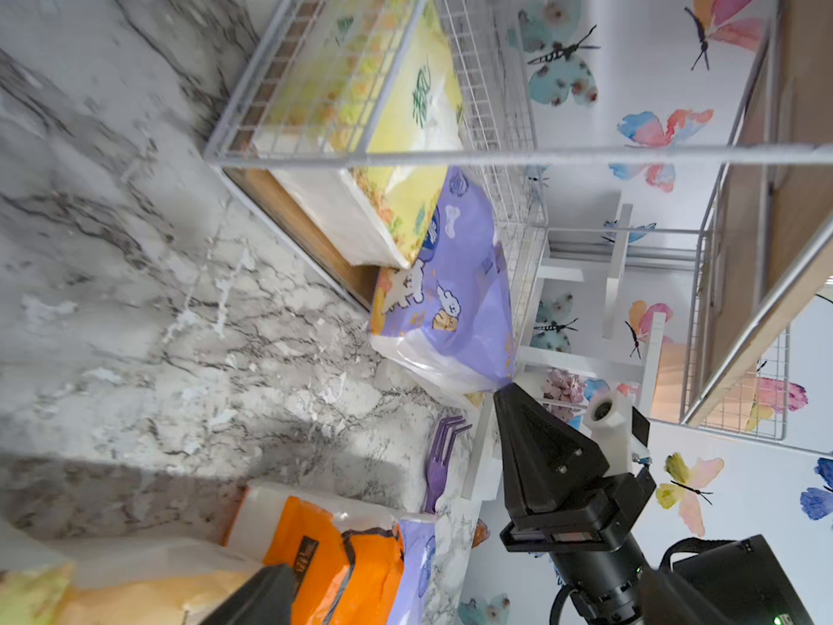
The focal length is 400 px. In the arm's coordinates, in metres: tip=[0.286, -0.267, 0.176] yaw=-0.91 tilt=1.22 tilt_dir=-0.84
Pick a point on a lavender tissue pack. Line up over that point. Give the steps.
Lavender tissue pack: at (441, 304)
Spot straight below the gripper: (61, 448)
Error right in the image ~ 0.169 m
Error up in the image ~ 0.014 m
Image right, in the arm's axes = (cos(yaw), sin(yaw)) = (cos(-0.91), sin(-0.91)) = (0.614, -0.790)
Image up, in the arm's axes = (-sin(yaw), cos(yaw)) = (0.790, 0.614)
Move = error right * image right + error up * image up = 0.169 * (0.614, -0.790) + 0.014 * (0.790, 0.614) = (0.115, -0.125) m
New position = tip + move = (0.286, -0.267) + (0.115, -0.125) = (0.401, -0.392) m
Distance to move = sqrt(0.115**2 + (-0.125)**2) = 0.170 m
Lined up before moving (within 0.02 m)? 0.170 >= 0.02, so no
